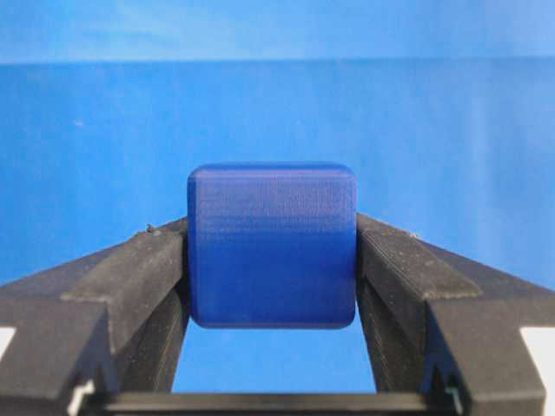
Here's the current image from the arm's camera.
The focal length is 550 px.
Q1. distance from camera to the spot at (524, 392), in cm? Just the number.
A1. 8.5

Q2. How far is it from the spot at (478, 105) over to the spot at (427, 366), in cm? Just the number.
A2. 28.2

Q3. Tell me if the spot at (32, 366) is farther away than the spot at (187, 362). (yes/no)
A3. No

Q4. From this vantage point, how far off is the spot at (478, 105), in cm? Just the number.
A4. 34.9

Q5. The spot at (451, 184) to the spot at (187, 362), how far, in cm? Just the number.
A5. 20.2

